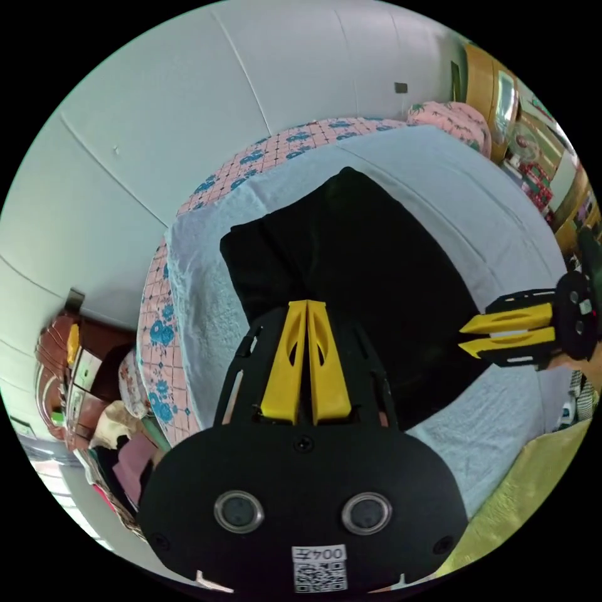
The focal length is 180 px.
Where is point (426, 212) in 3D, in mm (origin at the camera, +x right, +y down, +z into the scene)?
(259, -196, 286)

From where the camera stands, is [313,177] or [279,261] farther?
[313,177]

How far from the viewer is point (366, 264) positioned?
0.250 meters

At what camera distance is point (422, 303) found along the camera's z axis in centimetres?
22.1

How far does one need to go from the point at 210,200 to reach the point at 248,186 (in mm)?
143

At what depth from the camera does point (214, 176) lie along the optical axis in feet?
1.679

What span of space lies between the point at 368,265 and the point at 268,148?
63.9 cm

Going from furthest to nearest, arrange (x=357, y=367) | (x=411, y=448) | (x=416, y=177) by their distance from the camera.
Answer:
(x=416, y=177) → (x=357, y=367) → (x=411, y=448)

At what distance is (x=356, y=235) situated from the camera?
266 mm

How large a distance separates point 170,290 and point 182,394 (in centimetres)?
24.7

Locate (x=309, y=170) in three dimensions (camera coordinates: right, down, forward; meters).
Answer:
(0.017, -0.361, 0.392)

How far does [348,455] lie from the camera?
0.042 m

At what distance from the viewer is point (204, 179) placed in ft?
1.781

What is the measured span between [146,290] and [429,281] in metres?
0.670

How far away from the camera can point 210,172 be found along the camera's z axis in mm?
537

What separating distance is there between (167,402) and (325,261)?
42.9 centimetres

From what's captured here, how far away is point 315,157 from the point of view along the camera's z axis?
1.345 ft

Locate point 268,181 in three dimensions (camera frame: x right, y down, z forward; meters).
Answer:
(-0.095, -0.335, 0.404)

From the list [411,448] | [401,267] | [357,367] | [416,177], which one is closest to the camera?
[411,448]

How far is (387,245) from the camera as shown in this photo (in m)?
0.253

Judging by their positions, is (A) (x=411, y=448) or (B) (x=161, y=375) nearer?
(A) (x=411, y=448)

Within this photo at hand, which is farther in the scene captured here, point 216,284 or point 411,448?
point 216,284

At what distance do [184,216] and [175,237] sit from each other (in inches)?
3.03
